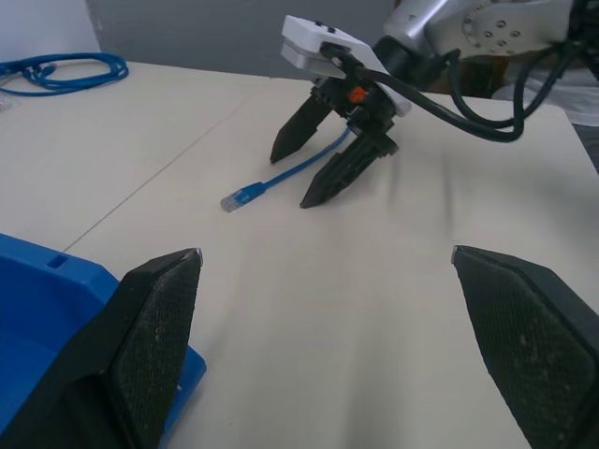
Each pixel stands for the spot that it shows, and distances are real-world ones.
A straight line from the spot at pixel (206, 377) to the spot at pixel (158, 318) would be 5.7 inches long.
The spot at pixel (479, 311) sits 3.5 inches from the camera.
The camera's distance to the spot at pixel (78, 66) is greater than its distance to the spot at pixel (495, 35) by 14.8 inches.
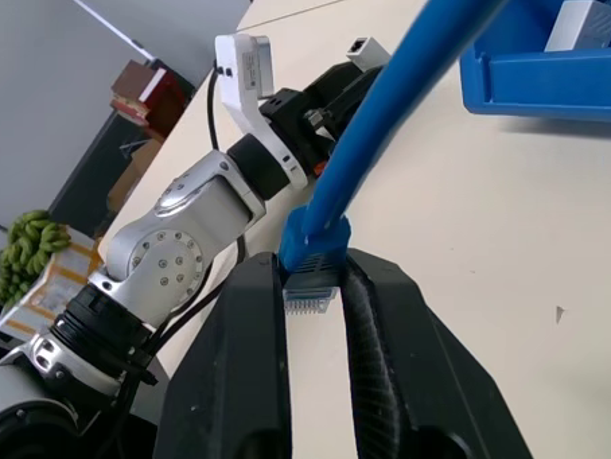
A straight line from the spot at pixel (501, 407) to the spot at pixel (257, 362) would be 1.2 inches long.
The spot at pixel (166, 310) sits 13.7 inches from the camera.
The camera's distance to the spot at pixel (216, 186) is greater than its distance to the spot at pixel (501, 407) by 11.0 inches.
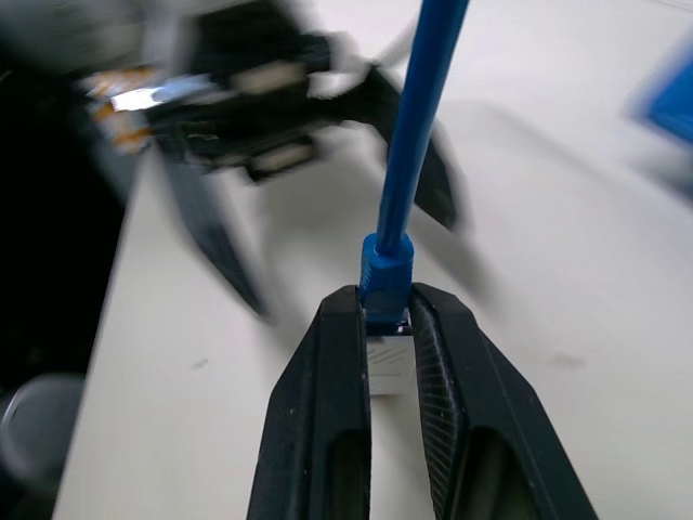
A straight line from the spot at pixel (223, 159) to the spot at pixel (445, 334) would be 4.5 inches long.
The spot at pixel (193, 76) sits 5.7 inches from the camera.
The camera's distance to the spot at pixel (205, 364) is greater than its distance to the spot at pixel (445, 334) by 3.7 inches.
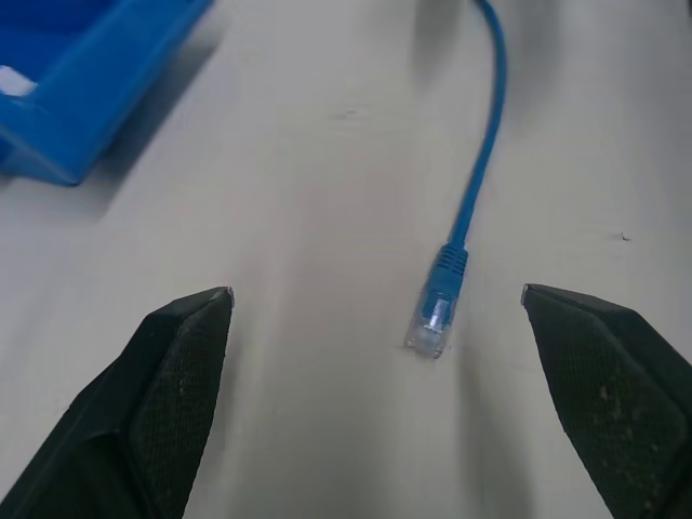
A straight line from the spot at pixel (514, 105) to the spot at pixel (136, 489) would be 8.0 inches long.
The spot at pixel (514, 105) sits 7.8 inches from the camera.
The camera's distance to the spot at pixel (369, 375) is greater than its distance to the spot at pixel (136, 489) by 3.2 inches.
